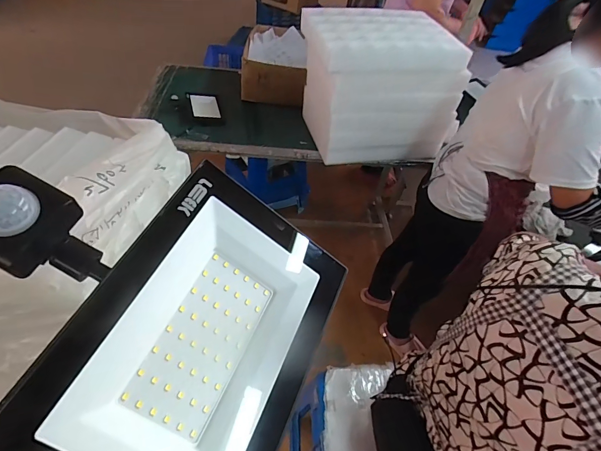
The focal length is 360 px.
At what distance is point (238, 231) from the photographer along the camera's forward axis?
0.783 ft

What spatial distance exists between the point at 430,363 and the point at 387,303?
93.7 cm

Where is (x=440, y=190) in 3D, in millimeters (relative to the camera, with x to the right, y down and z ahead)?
(406, -103, 1062)

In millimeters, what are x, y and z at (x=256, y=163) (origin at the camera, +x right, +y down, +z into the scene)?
(-228, -319, 1844)

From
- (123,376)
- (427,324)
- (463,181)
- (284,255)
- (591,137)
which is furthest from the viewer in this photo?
(427,324)

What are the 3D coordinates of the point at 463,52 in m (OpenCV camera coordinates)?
(0.463, -0.493, 1.039)

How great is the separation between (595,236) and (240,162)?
149.8 cm

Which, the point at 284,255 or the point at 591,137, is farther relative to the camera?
the point at 591,137

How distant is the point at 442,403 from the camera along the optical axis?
67.2 cm

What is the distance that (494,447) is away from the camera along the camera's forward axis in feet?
1.852

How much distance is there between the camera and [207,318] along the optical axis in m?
0.215

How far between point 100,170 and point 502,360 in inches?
29.39

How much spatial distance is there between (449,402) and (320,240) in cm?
132.3

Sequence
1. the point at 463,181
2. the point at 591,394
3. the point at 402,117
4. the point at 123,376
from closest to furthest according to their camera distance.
the point at 123,376
the point at 591,394
the point at 463,181
the point at 402,117

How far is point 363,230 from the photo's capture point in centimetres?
210.3

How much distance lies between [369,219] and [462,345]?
1.564 metres

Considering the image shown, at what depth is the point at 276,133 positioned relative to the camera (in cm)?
136.2

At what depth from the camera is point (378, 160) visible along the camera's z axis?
52.01 inches

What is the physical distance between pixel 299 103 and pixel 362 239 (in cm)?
93.2

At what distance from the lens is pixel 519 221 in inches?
42.38

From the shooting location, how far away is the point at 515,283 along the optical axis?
23.28 inches

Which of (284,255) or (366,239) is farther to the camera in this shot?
(366,239)

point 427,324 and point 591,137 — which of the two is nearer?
point 591,137
